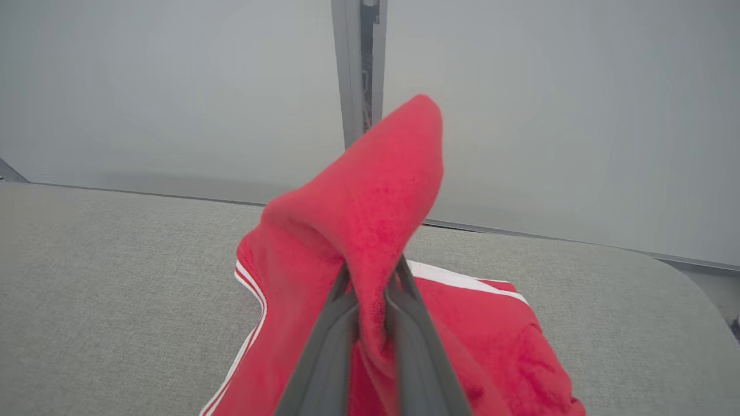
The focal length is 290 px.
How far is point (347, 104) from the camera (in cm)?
48.0
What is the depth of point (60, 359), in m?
0.21
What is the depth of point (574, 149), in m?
0.47
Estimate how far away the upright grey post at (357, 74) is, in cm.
44.1
